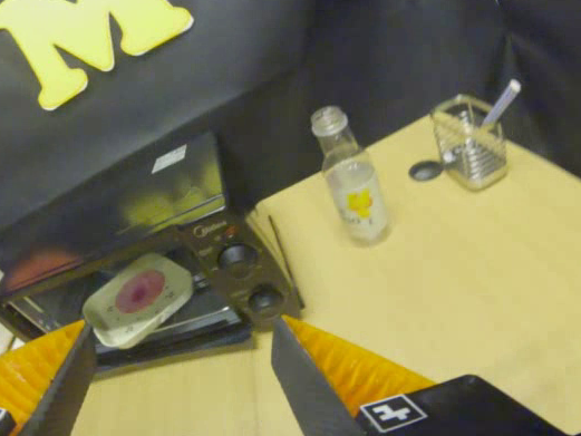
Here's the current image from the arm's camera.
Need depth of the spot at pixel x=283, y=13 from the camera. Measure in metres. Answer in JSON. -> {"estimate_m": 0.578}
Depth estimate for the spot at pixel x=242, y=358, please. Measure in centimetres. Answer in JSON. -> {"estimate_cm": 37.6}
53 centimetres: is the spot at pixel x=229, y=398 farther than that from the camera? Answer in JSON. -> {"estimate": false}
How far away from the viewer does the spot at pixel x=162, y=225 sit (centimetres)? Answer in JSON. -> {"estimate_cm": 30.4}
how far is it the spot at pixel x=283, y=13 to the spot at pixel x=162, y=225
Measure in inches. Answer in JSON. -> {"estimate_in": 21.0}
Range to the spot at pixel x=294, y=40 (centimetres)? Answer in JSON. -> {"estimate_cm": 60.9}
